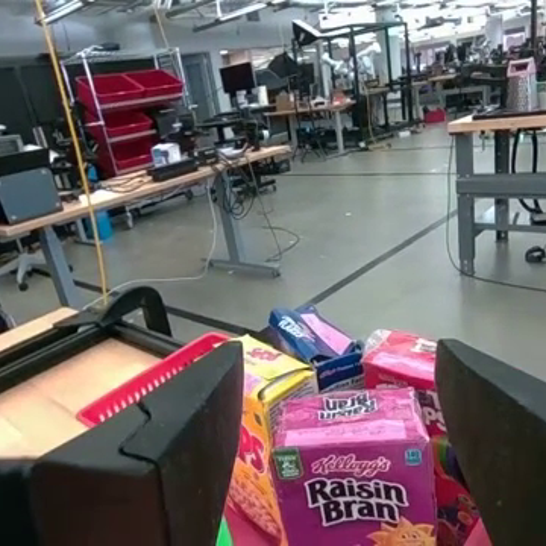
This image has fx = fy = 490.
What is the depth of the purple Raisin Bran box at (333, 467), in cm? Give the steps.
Actual size ~ 7.2 cm
Endpoints: (272, 467), (433, 467)
Apparent size = 433 - 272 = 161 px
Distance = focal length * actual size / apparent size = 490 * 7.2 / 161 = 21.9 cm
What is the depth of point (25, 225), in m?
1.94
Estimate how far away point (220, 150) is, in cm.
294.3
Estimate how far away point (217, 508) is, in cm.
8.4
